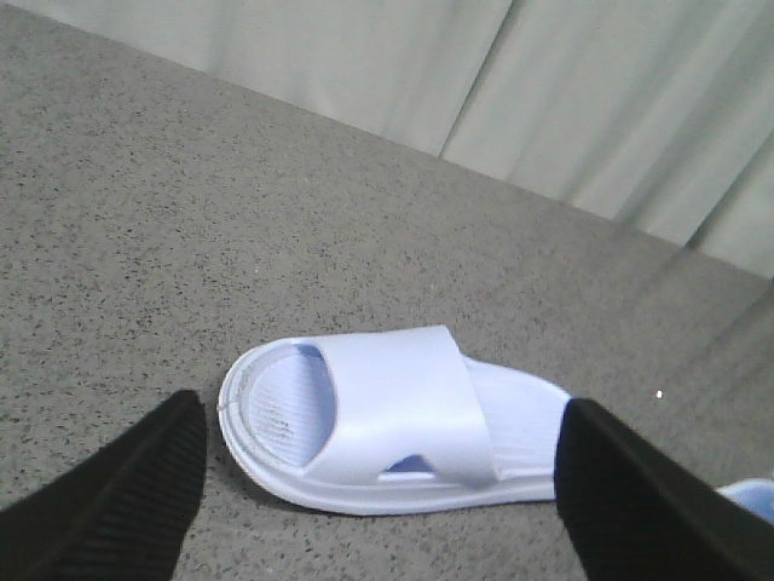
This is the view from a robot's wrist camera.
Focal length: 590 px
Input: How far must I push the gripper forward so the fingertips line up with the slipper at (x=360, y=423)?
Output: around 13.7 cm
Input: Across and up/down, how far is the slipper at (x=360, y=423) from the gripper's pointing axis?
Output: left 1.0 cm, then down 9.3 cm
